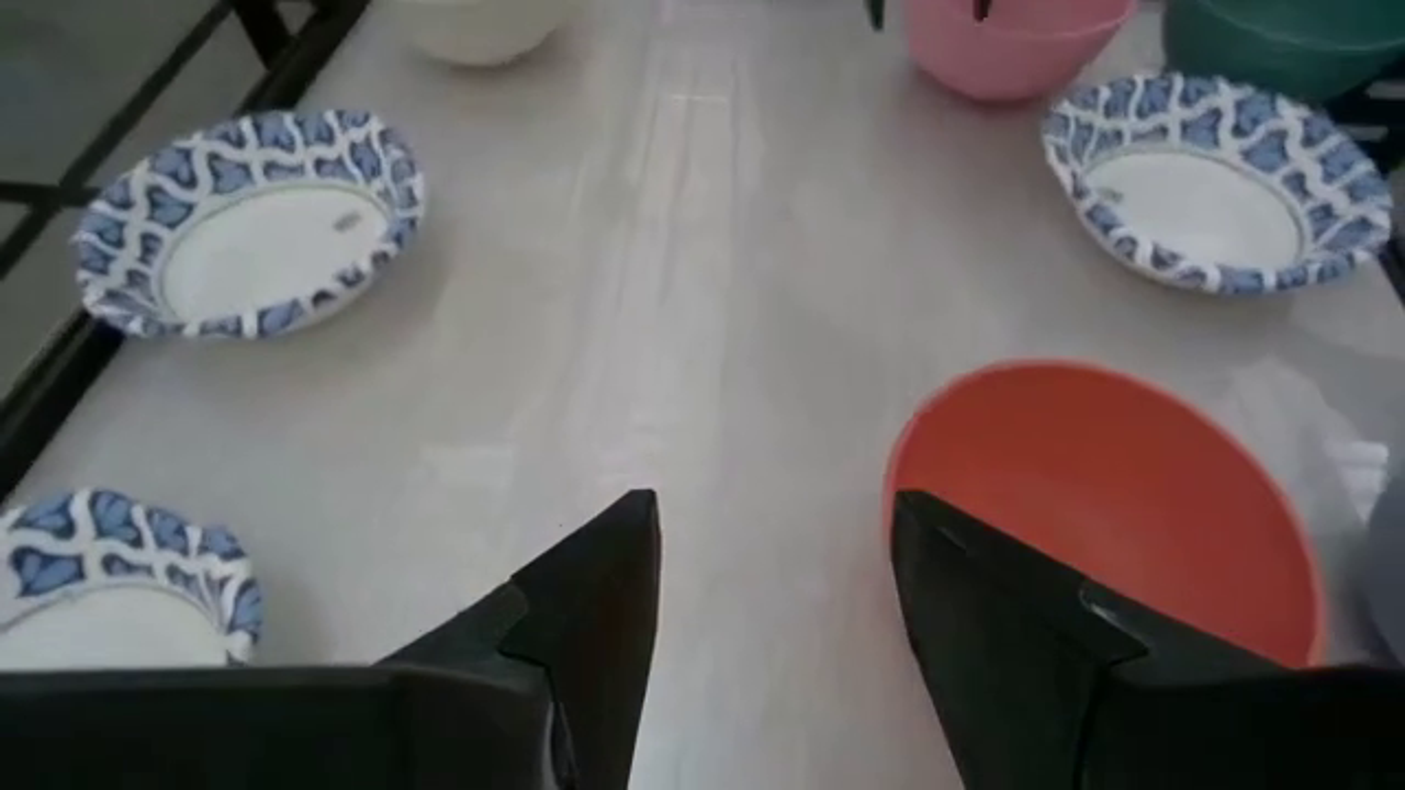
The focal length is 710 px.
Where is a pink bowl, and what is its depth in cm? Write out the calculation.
Pixel: (1006, 58)
Edge pixels: (909, 50), (1100, 50)
Apparent span = 1100 - 909 = 191 px
Real span ≈ 12.2 cm
Distance = focal length · real span / apparent span = 710 · 12.2 / 191 = 45.4 cm
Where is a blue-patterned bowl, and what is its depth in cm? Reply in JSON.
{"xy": [251, 227], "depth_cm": 43.7}
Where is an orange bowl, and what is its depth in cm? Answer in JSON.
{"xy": [1050, 446], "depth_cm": 31.6}
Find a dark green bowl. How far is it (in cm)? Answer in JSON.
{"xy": [1305, 47], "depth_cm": 43.0}
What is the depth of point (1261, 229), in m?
0.436
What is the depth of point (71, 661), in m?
0.290
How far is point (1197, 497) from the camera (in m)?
0.288
